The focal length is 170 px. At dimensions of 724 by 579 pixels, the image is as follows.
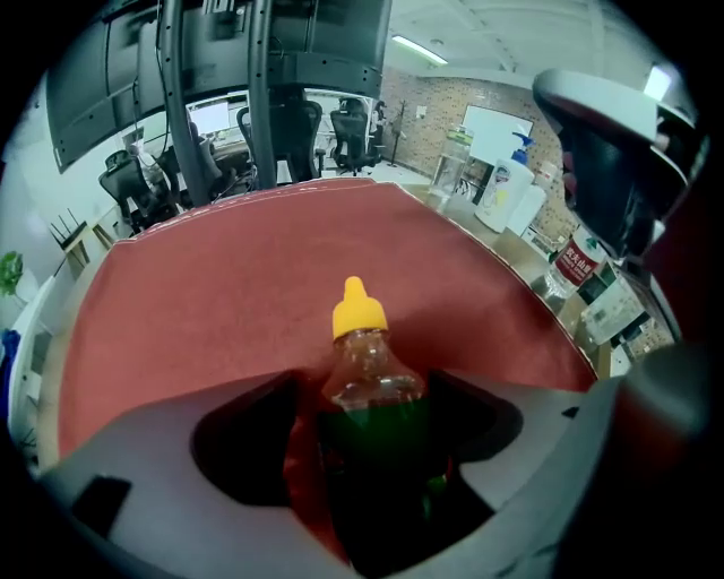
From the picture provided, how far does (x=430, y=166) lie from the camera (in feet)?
11.989

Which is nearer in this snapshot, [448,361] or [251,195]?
[448,361]

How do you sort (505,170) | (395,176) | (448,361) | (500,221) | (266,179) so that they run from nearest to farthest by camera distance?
1. (448,361)
2. (505,170)
3. (500,221)
4. (266,179)
5. (395,176)

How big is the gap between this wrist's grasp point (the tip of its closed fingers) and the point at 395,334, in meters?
0.036

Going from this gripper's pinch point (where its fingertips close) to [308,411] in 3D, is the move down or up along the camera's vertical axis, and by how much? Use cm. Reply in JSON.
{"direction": "down", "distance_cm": 3.3}

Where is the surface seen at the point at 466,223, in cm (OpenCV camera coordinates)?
(22.7, -13.9, 32.4)

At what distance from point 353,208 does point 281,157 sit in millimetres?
1177

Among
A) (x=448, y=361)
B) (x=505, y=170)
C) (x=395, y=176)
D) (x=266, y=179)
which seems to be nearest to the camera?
(x=448, y=361)

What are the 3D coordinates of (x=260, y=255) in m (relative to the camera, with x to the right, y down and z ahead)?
(-0.115, -0.038, 0.179)

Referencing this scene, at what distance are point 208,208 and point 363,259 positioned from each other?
315mm

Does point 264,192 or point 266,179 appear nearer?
point 264,192

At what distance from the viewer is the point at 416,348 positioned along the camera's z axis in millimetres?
129

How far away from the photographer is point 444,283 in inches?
7.05

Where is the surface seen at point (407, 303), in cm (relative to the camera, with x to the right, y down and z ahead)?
(4.3, 1.5, 15.6)

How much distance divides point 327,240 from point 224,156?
2241mm

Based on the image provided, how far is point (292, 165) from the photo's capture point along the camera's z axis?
41.28 inches

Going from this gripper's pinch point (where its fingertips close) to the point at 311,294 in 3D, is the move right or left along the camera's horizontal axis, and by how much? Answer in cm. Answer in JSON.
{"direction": "left", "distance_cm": 5.3}

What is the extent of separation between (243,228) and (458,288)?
0.288 meters

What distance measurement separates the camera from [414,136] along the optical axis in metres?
3.551

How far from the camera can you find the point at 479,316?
0.508 ft

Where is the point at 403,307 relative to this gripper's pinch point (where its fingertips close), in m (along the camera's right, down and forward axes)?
(0.030, -0.036, 0.044)

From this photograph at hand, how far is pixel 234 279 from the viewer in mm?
154

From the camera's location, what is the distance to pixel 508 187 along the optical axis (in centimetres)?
25.6

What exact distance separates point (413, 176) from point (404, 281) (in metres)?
4.348

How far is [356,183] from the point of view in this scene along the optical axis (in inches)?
14.12

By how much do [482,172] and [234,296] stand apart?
4.134 metres

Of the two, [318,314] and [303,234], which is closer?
[318,314]
